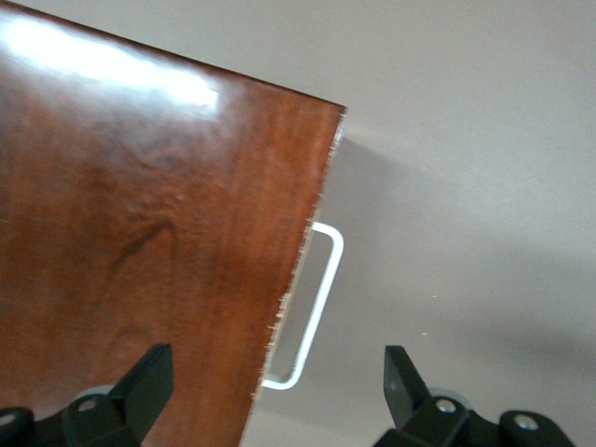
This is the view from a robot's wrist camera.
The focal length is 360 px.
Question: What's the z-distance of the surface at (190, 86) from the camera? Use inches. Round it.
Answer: Maybe 10 in.

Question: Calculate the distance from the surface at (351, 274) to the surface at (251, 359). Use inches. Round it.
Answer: Around 9 in.

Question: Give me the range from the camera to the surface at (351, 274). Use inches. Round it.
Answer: Somewhere near 19 in.

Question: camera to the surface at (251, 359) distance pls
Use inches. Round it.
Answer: The depth is 11 in.

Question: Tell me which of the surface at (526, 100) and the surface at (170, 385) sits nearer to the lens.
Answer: The surface at (170, 385) is closest.

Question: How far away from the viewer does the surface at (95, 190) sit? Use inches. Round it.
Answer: About 10 in from the camera.

